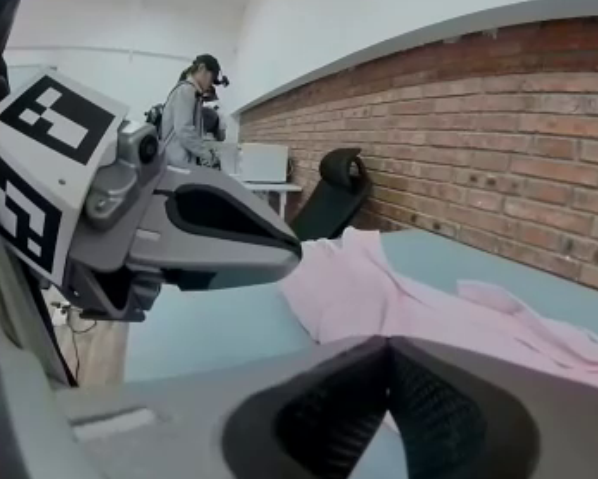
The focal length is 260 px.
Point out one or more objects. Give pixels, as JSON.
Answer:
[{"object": "pink garment", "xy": [424, 305]}]

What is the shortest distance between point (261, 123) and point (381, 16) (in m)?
2.053

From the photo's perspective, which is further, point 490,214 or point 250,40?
point 250,40

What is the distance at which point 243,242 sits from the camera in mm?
174

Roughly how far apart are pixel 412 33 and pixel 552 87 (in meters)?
0.483

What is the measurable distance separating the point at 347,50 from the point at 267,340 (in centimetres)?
114.6

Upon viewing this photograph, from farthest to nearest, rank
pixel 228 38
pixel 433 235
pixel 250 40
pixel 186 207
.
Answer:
pixel 228 38 > pixel 250 40 > pixel 433 235 > pixel 186 207

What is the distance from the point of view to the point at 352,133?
118.2cm

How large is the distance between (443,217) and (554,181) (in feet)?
1.211

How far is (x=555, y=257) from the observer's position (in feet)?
1.423

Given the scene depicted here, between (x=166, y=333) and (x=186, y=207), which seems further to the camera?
(x=166, y=333)

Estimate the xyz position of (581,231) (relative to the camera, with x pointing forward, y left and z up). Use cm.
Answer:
(36.8, -63.4, -0.4)

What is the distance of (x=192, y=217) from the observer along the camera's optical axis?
19.7 centimetres

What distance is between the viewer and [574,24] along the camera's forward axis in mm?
262

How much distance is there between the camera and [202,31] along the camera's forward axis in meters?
3.119

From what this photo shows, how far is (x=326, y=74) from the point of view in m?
1.302

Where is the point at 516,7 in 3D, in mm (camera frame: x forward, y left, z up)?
(323, -470, 561)

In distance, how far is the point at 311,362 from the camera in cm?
9.3
